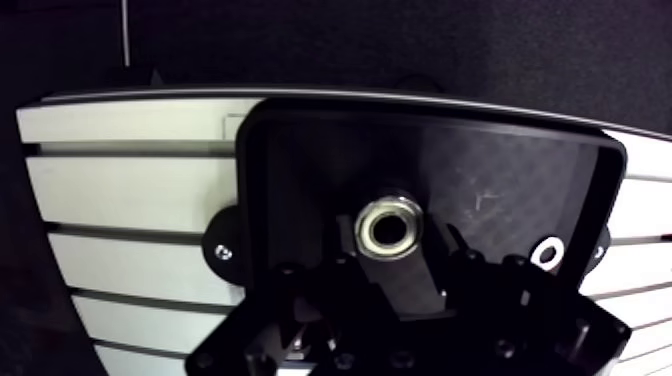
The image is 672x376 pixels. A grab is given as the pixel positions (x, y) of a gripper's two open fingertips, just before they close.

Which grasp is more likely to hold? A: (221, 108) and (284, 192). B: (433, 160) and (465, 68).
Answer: B

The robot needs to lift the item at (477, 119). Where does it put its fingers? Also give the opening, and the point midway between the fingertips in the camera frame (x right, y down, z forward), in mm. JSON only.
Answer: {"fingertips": [[463, 148], [473, 86]], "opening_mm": 29, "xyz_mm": [66, -33, 162]}

